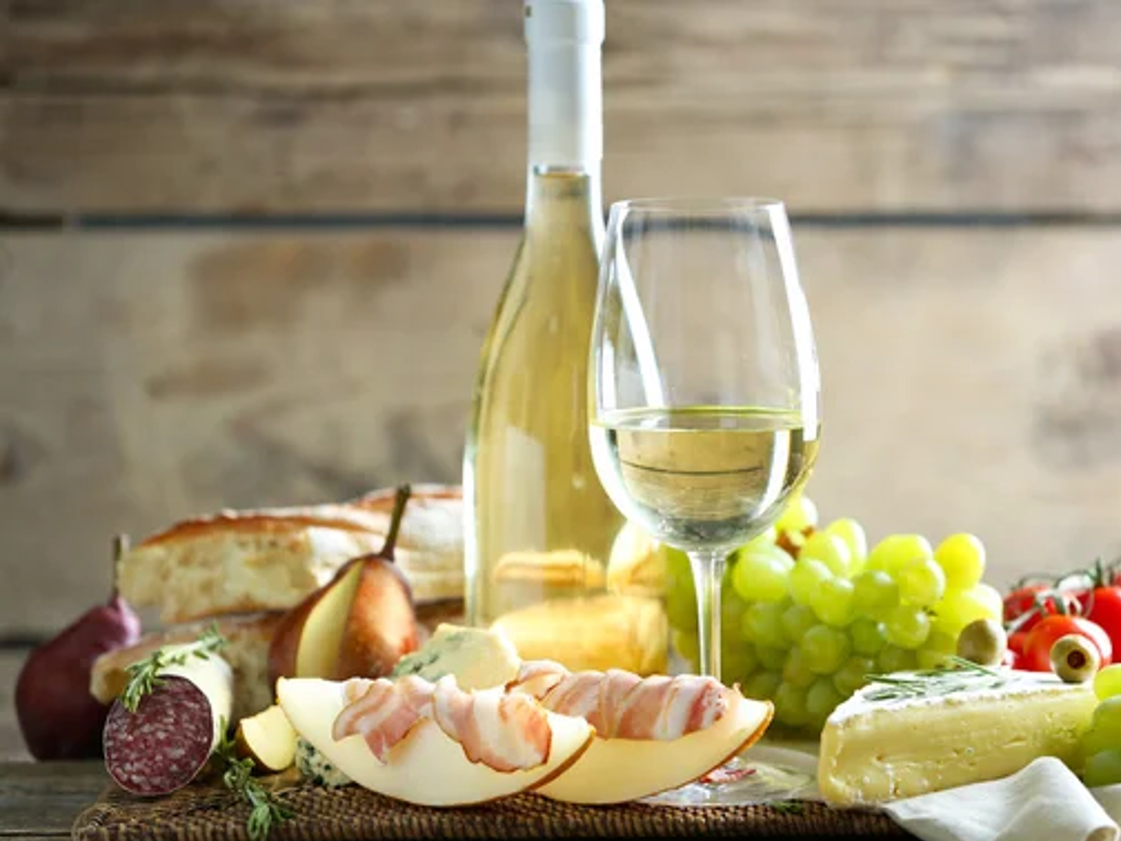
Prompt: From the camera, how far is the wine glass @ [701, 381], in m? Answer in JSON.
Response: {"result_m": 0.945}

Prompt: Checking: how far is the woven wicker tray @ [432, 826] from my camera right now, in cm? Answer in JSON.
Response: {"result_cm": 87.3}

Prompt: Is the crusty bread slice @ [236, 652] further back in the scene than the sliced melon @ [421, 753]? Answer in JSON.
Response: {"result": true}

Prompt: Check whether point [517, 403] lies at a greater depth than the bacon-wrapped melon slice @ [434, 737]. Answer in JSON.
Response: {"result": true}

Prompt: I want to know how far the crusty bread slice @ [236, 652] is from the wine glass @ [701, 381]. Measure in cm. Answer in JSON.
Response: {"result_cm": 25.7}

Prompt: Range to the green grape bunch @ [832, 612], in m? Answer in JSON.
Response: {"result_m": 1.009}

